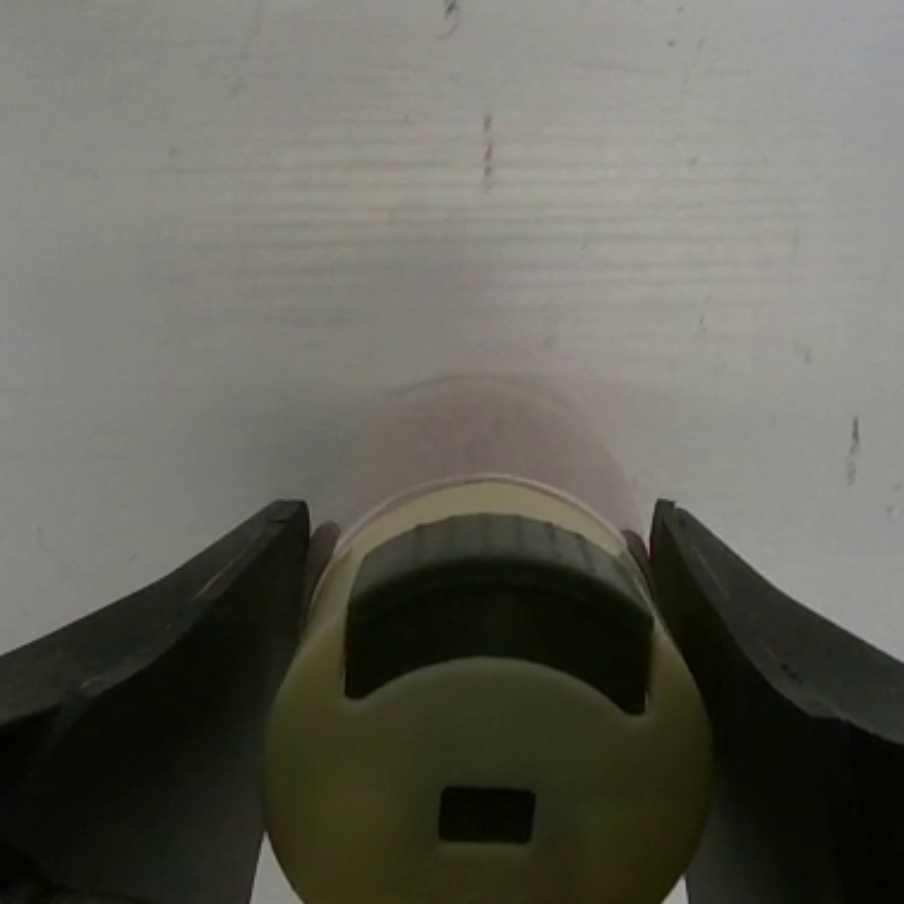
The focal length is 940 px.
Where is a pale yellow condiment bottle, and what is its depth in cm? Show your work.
Pixel: (485, 773)
Endpoints: (286, 680), (691, 680)
Span in pixels = 691 - 286 = 405 px
Actual span ≈ 4.0 cm
Depth = focal length · actual span / span in pixels = 940 · 4.0 / 405 = 9.3 cm
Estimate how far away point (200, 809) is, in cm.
9.6
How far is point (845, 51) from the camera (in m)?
0.202
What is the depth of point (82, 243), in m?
0.191
